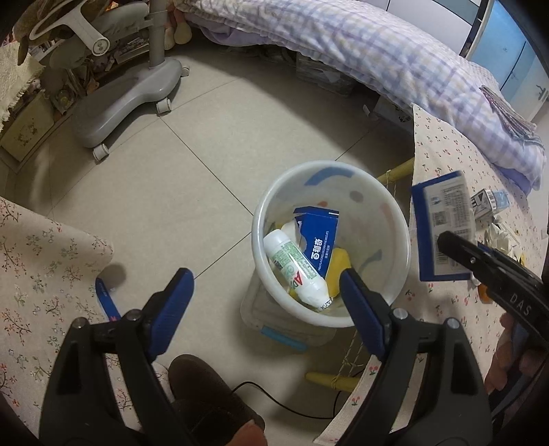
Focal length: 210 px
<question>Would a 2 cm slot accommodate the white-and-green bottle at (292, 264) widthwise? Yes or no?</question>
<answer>no</answer>
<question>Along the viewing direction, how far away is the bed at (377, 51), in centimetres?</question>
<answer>37.0</answer>
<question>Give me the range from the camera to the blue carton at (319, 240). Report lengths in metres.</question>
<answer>0.269</answer>
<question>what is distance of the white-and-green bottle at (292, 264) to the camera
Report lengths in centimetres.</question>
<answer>24.1</answer>
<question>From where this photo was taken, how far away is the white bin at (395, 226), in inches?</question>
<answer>8.8</answer>
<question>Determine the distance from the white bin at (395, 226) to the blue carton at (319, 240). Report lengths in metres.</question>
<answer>0.101</answer>
